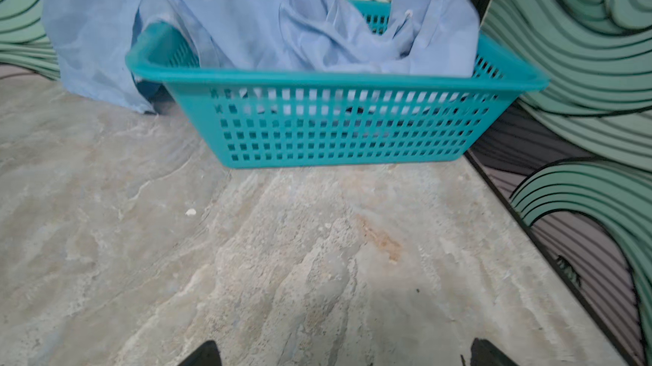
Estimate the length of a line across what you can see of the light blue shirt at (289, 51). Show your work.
Physical size ≈ 50.9 cm
Edge pixels: (55, 51), (476, 51)
Size in the image = 476 - 55 = 421 px
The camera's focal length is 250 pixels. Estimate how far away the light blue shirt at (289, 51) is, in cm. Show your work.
Depth = focal length * physical size / size in the image = 250 * 50.9 / 421 = 30.2 cm
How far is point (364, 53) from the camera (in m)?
0.314
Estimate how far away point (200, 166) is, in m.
0.265
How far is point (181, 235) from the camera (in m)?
0.210
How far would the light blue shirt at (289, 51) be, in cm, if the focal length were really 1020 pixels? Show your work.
Depth = focal length * physical size / size in the image = 1020 * 50.9 / 421 = 123.3 cm
